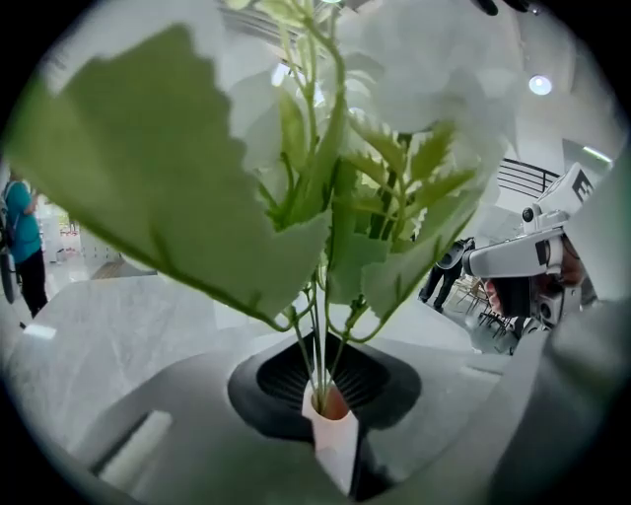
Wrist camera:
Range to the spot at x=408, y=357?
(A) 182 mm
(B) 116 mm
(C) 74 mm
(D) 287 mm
(D) 287 mm
